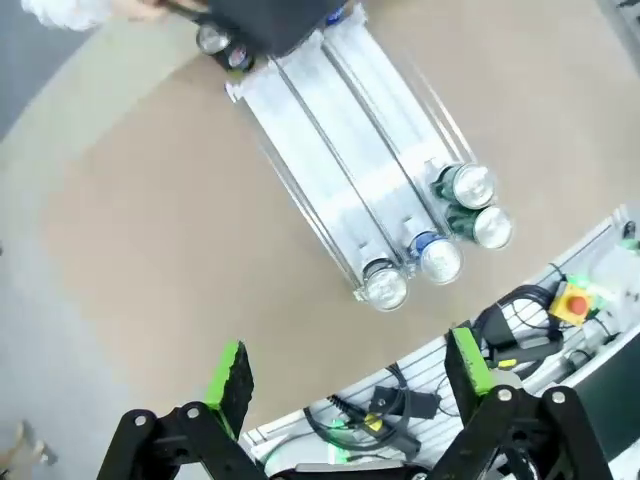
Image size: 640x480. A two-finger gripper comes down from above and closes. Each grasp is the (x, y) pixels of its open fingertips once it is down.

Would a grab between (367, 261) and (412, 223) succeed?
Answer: No

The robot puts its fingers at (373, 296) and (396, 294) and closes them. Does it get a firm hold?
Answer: No

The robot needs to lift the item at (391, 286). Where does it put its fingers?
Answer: [[362, 301], [407, 266]]

